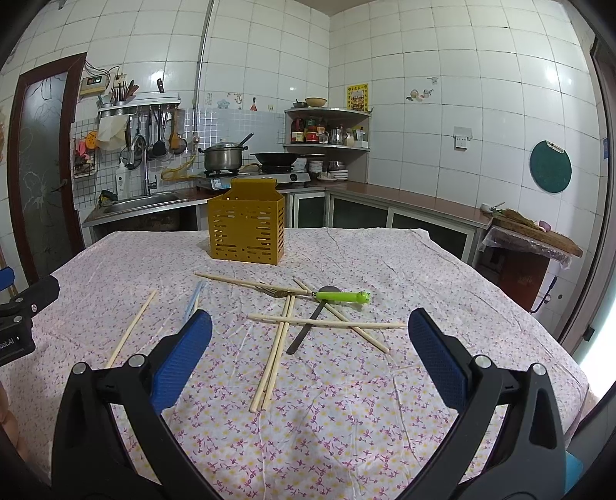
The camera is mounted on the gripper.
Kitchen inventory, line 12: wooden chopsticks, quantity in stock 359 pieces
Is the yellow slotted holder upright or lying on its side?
Lying on its side
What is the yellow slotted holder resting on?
The yellow slotted holder is on the table covered with a flowered cloth.
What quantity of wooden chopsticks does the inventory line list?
359 pieces
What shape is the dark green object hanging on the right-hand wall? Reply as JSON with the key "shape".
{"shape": "round"}
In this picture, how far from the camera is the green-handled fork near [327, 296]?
About 0.358m
